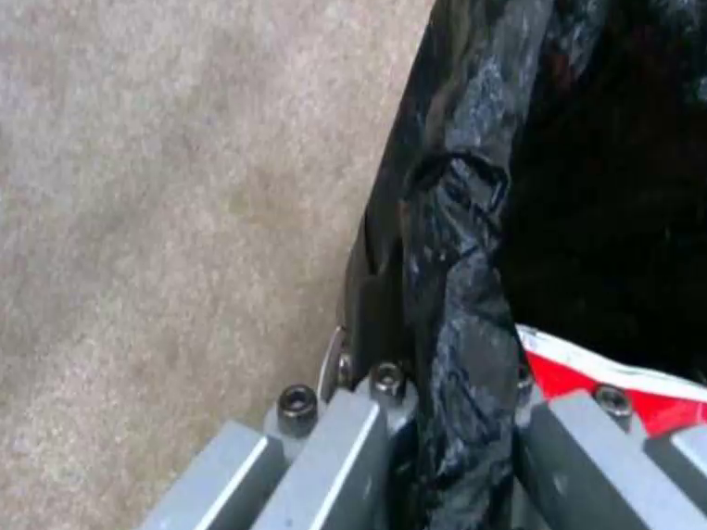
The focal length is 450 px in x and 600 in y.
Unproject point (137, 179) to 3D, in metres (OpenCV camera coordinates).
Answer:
(-0.164, -0.049, 0.350)

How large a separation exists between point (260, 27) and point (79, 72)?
0.481ft

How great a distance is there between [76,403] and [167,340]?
0.063m

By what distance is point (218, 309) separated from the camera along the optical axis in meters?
0.351

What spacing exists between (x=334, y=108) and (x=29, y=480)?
30.8 centimetres

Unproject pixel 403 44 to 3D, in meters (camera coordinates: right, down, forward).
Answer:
(0.051, -0.168, 0.457)

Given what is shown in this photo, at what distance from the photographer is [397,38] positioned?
456 millimetres

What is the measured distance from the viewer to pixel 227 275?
1.175ft

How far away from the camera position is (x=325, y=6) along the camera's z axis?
43.5 centimetres

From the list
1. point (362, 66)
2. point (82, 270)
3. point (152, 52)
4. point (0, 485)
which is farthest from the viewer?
point (362, 66)

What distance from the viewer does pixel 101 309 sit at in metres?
0.325

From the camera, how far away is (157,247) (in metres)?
0.346

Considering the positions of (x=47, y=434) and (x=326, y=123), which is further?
(x=326, y=123)

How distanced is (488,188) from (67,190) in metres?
0.331

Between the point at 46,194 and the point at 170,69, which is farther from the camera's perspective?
the point at 170,69

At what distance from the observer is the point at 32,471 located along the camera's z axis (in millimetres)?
294

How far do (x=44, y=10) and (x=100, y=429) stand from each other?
24.0 centimetres

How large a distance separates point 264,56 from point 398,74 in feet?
0.432

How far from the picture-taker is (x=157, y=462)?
317 millimetres

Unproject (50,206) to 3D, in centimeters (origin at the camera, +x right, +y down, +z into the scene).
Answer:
(-21.4, -3.1, 32.8)

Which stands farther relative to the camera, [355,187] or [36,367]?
[355,187]

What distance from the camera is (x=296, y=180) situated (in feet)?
1.287

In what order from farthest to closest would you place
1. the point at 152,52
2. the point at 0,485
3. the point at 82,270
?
the point at 152,52 > the point at 82,270 > the point at 0,485
